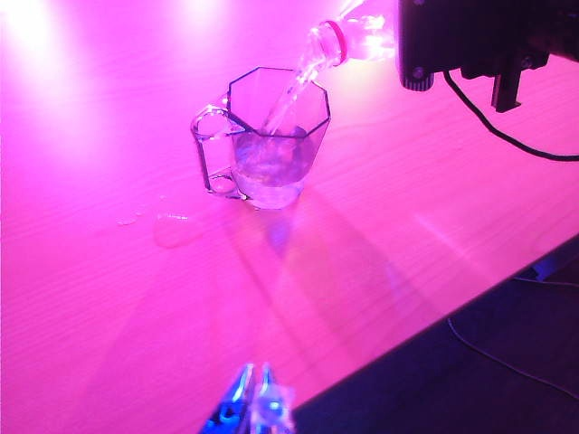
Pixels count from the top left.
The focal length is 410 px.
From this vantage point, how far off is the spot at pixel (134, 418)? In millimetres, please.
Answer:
I'd say 271 millimetres.
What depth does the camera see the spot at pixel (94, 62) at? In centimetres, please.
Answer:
That's 45.7 centimetres.
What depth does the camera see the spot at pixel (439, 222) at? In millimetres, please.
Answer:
It's 401 millimetres away.
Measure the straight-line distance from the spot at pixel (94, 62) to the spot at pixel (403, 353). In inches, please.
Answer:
It comes to 40.2 inches.
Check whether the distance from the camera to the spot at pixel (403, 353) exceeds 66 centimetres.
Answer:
yes
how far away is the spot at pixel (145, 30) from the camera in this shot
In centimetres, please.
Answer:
Approximately 50.2 centimetres.
